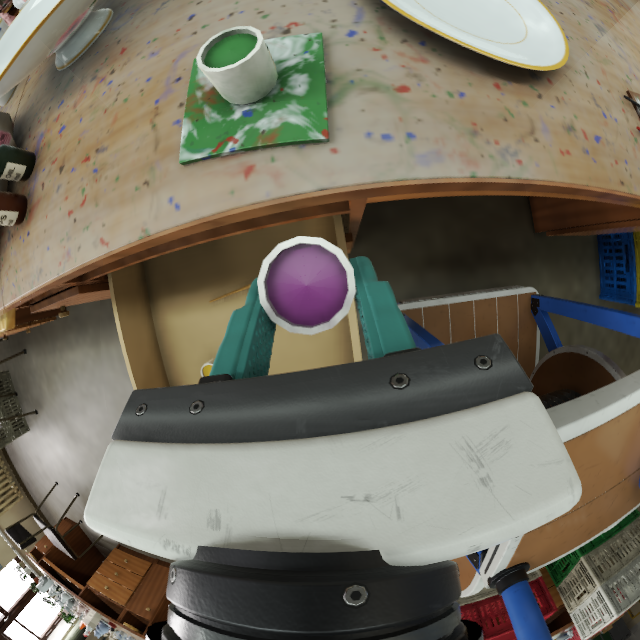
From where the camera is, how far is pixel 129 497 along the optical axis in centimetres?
4.4

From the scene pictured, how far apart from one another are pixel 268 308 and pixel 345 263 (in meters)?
0.040

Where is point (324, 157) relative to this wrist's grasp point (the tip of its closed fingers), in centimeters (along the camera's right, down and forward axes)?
(0.7, -8.6, 1.1)

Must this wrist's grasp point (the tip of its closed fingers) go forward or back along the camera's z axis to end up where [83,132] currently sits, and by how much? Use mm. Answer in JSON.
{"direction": "forward", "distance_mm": 19}

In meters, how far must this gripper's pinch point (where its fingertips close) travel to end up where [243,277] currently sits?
0.408

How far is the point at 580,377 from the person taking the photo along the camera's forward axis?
480 mm

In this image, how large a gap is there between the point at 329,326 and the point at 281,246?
0.041 m

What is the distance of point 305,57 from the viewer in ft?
0.466

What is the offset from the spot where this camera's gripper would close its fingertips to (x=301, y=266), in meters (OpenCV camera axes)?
(-0.004, -0.003, -0.028)

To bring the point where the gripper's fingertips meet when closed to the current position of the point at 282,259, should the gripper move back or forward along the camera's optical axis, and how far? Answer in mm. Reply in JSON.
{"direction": "back", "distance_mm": 27}

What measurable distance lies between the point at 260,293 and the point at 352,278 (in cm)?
4.1

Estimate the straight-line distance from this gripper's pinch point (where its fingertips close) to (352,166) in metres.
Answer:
0.083

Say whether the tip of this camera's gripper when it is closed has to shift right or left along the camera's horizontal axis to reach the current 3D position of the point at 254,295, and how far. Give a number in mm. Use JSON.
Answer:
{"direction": "left", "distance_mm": 28}

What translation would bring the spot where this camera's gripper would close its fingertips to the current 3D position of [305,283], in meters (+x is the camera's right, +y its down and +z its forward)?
(-0.003, 0.004, -0.027)

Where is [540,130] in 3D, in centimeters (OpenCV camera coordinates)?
(17.8, -15.3, 13.8)

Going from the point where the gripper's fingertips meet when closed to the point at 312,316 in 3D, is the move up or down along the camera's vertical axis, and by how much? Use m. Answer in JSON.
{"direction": "down", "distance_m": 0.019}

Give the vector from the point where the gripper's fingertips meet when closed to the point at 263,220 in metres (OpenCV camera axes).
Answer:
(-0.068, -0.107, 0.187)

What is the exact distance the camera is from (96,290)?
442 mm

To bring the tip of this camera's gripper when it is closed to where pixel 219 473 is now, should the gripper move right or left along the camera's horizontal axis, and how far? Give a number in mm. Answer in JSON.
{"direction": "left", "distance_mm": 16}

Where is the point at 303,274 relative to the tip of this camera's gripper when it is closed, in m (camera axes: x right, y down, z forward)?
(-0.004, 0.000, -0.027)
